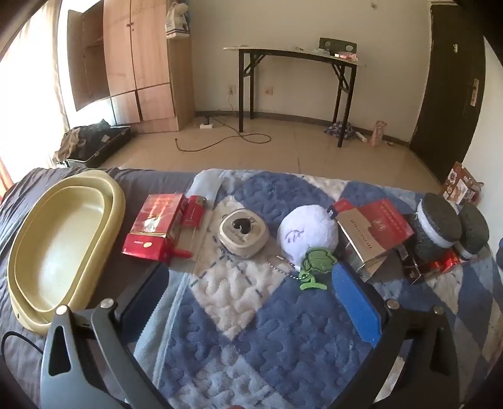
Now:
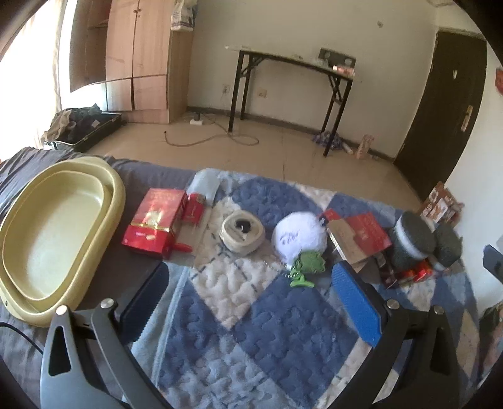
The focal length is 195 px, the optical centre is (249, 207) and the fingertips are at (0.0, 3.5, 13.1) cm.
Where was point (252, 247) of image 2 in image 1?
[254, 248]
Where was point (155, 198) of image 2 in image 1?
[154, 204]
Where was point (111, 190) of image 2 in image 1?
[111, 200]
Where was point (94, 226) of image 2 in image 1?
[95, 237]
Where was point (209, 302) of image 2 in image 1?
[209, 310]
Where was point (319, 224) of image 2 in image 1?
[327, 217]
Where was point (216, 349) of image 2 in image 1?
[217, 360]
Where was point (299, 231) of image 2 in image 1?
[305, 227]
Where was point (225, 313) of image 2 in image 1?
[227, 322]
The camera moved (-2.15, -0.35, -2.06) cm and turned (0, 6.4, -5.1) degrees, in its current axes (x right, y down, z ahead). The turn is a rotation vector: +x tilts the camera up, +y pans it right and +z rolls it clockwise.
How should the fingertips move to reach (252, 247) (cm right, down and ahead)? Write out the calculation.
Same point in image 1: (254, 248)
Lens distortion: small
Without the rotation = (254, 248) rotated by (0, -6.4, 5.1) degrees = (229, 247)
Disparity in x = 229 - 252 = -23 px
Pixels from centre = 229 - 249 = -20 px
Depth = (focal length * move right - pixels from centre * move ahead) / disparity = (195 * (-2.15) - (-20) * (-2.06)) / (-23) = (-419.25 - 41.2) / (-23) = -460.45 / (-23) = 20.0 cm
Right of the camera = (x - centre x) * depth / focal length = (252 - 249) * 20.0 / 195 = 0.3 cm
Down from the camera = (y - centre y) * depth / focal length = (247 - 207) * 20.0 / 195 = 4.1 cm
From the fingertips = (right, down, depth) - fingertips = (0.3, 4.1, 20.0) - (0.0, 3.5, 13.1) = (0.3, 0.6, 6.9) cm
Between the fingers? no
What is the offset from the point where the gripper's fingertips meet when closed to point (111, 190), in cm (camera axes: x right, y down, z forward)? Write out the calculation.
Same point in image 1: (111, 200)
Lens distortion: noticeable, but triangulation still works here
Without the rotation = (111, 200) rotated by (0, -6.4, 5.1) degrees = (77, 185)
Disparity in x = 77 - 111 = -34 px
Pixels from centre = 77 - 249 = -172 px
Depth = (focal length * move right - pixels from centre * move ahead) / disparity = (195 * (-2.15) - (-172) * (-2.06)) / (-34) = (-419.25 - 354.32) / (-34) = -773.57 / (-34) = 22.8 cm
Right of the camera ~ -19.9 cm
Down from the camera ~ -2.5 cm
From the fingertips = (right, down, depth) - fingertips = (-19.9, -2.5, 22.8) - (0.0, 3.5, 13.1) = (-19.9, -6.0, 9.7) cm
Between the fingers? no
